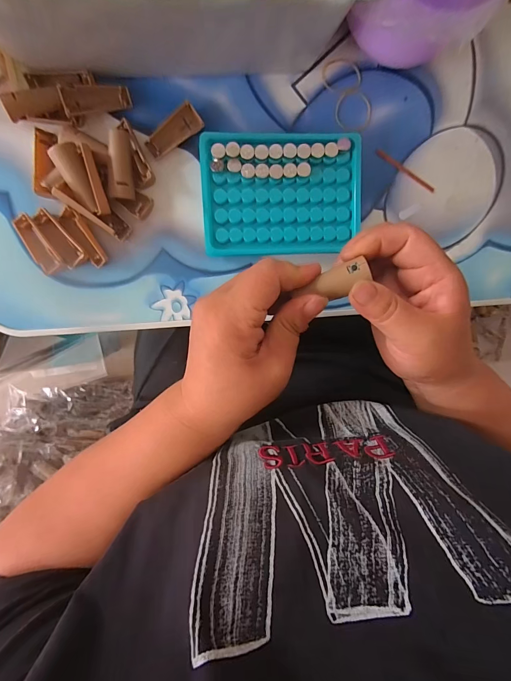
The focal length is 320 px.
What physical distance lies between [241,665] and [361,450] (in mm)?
124

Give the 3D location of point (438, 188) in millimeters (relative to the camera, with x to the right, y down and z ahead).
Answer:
(169, -140, 298)

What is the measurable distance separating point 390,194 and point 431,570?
0.935ft

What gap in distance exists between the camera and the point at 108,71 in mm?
253

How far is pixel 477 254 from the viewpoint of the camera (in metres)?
0.310

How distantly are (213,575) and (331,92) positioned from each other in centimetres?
36.0

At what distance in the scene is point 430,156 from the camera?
0.966 ft

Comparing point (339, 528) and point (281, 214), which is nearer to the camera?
point (339, 528)

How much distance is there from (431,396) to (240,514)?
0.507ft

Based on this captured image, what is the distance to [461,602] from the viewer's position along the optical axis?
15.3 cm

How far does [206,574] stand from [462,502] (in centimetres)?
14.1

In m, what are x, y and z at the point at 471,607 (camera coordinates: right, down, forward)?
(0.102, 0.126, 0.152)

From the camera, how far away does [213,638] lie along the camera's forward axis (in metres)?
0.139

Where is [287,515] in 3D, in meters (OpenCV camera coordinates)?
(0.018, 0.097, 0.178)

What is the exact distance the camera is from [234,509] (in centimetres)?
18.0

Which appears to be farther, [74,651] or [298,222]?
[298,222]

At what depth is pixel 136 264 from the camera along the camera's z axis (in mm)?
282

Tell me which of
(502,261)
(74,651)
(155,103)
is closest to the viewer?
(74,651)

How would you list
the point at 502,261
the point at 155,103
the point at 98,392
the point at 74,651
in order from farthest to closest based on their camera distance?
1. the point at 98,392
2. the point at 502,261
3. the point at 155,103
4. the point at 74,651

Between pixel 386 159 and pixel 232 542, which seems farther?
pixel 386 159

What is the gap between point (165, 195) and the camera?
27.7 centimetres

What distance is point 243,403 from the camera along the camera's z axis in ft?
0.648

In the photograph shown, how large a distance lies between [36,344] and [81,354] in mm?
92
